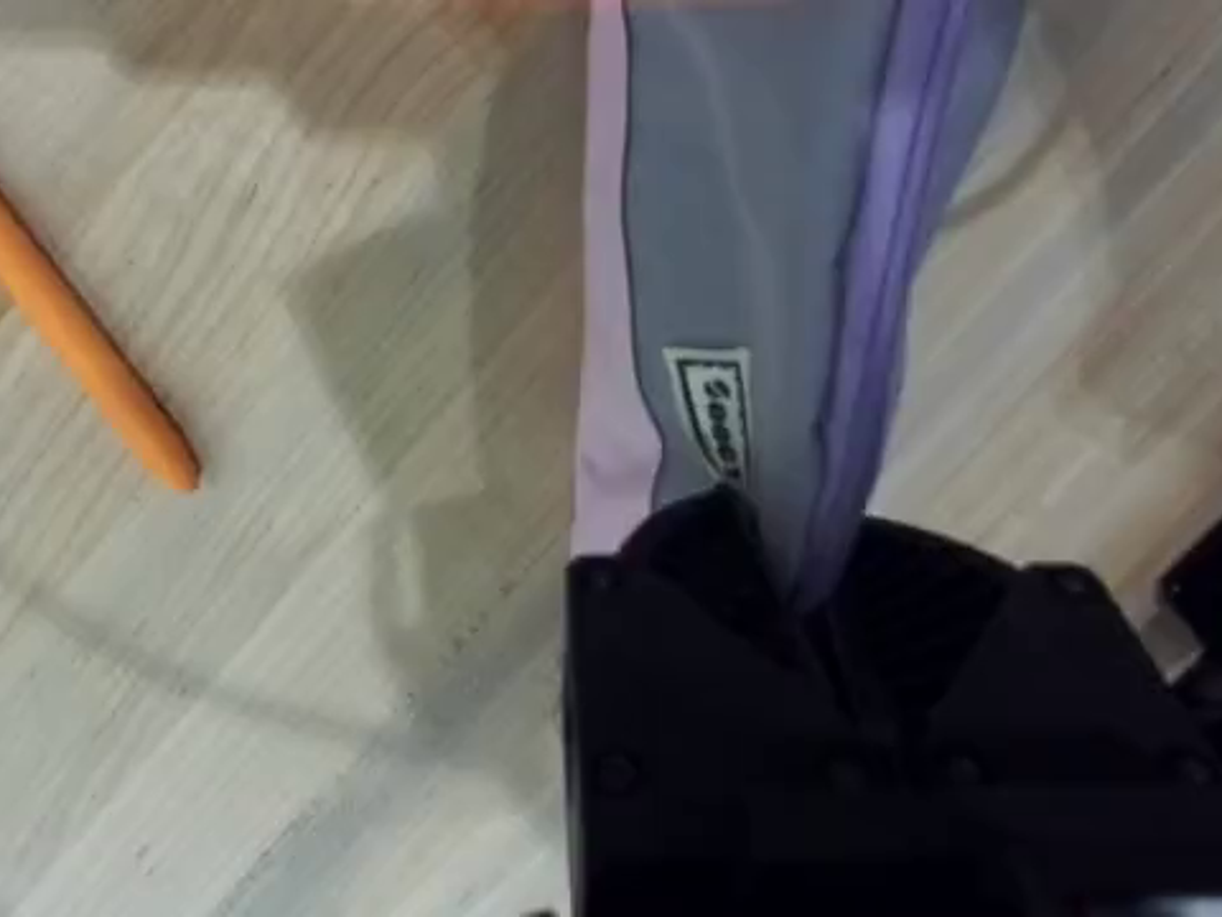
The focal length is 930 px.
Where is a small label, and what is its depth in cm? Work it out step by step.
Position in the image: (709, 370)
Edge pixels: (707, 352), (707, 464)
Apparent size = 464 - 352 = 112 px
Actual size ≈ 2.1 cm
Depth = focal length · actual size / apparent size = 930 · 2.1 / 112 = 17.4 cm
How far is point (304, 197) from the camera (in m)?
0.218
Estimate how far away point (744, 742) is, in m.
0.111
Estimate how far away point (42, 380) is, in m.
0.218
